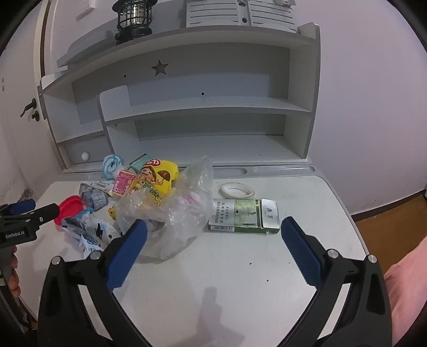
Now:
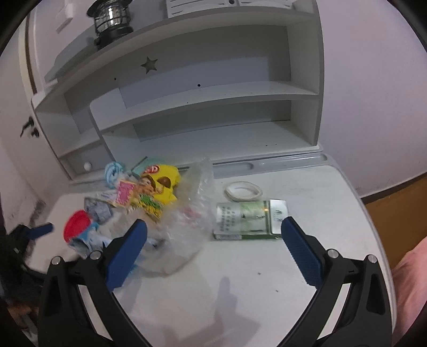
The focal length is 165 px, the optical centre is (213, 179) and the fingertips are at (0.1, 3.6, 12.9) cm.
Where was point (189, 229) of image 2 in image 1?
[189, 214]
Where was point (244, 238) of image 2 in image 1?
[237, 230]
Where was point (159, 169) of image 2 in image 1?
[161, 163]
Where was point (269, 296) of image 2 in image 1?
[260, 285]
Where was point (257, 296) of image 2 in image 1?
[249, 285]
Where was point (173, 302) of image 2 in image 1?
[165, 289]
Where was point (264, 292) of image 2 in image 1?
[255, 281]
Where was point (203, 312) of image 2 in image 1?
[197, 303]
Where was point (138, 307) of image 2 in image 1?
[129, 293]
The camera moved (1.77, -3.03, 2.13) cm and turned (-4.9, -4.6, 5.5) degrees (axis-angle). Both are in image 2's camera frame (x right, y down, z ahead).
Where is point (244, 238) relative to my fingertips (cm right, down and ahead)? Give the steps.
Match in image 1: (237, 230)
Lens distortion: small
With the camera's turn undone = (237, 230) rotated by (4.9, 4.6, -5.5) degrees = (254, 212)
Parallax in y = 212 - 238 = -26 px
Pixels from centre = 212 - 179 = 33 px
Depth = (focal length · move down - pixels from centre · move ahead) / parallax = (165 · (-3.03) - 33 · 2.13) / (-26) = (-499.95 - 70.29) / (-26) = -570.24 / (-26) = 21.9 cm
Right of the camera ≈ 4.5 cm
Down from the camera ≈ 8.2 cm
From the fingertips = (right, down, depth) - fingertips = (4.5, 8.2, 21.9) - (0.1, 3.6, 12.9) = (4.4, 4.6, 9.0) cm
Between the fingers? no
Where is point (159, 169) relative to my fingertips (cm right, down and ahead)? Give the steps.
Match in image 1: (161, 163)
Lens distortion: small
With the camera's turn undone = (161, 163) rotated by (4.9, 4.6, -5.5) degrees = (173, 154)
Parallax in y = 154 - 169 = -15 px
Pixels from centre = 154 - 179 = -25 px
Depth = (focal length · move down - pixels from centre · move ahead) / parallax = (165 · (-3.03) - (-25) · 2.13) / (-15) = (-499.95 - (-53.25)) / (-15) = -446.7 / (-15) = 29.8 cm
Right of the camera ≈ -10.0 cm
Down from the camera ≈ -2.0 cm
From the fingertips = (right, down, depth) - fingertips = (-10.0, -2.0, 29.8) - (0.1, 3.6, 12.9) = (-10.1, -5.6, 16.9) cm
Between the fingers? no
